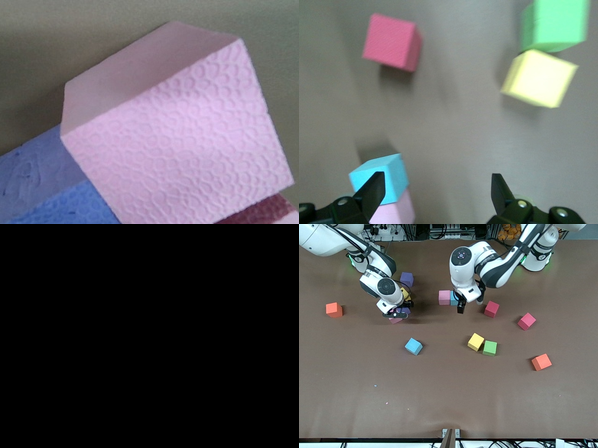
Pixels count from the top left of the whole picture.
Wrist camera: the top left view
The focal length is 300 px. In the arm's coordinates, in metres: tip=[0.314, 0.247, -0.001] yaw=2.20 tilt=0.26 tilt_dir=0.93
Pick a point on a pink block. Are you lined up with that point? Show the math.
Pink block: pixel (180, 148)
Spot straight below the gripper: (85, 209)
Gap right in the picture: about 0.031 m
Gap up in the picture: about 0.069 m
Picture right, in the arm's axes = (cos(yaw), sin(yaw)) = (cos(2.20), sin(2.20)) = (-0.589, 0.808)
Picture up, in the arm's axes = (-sin(yaw), cos(yaw)) = (-0.808, -0.589)
Move = gap right * picture right + gap up * picture up = 0.031 * (-0.589, 0.808) + 0.069 * (-0.808, -0.589) = (-0.074, -0.016) m
Goal = tip + move = (0.314, 0.247) + (-0.074, -0.016) = (0.240, 0.231) m
Distance to move = sqrt((-0.074)^2 + (-0.016)^2) = 0.076 m
Lined up (within 0.02 m)? 0.076 >= 0.02, so no
